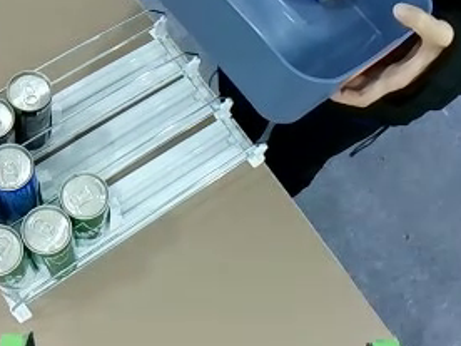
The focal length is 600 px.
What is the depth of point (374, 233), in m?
1.80
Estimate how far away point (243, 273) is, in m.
0.75
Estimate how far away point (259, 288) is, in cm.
74.8
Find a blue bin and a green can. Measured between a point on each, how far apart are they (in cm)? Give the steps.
Blue bin: at (313, 35), depth: about 59.9 cm
Green can: at (45, 226), depth: about 59.4 cm
Gap in the image plane: about 33.5 cm
Depth gap = 59.9 - 59.4 = 0.5 cm
Straight-line distance = sqrt(gap in the image plane^2 + depth gap^2) = sqrt(33.5^2 + 0.5^2) = 33.5 cm
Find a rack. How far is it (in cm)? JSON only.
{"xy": [139, 119], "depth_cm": 79.2}
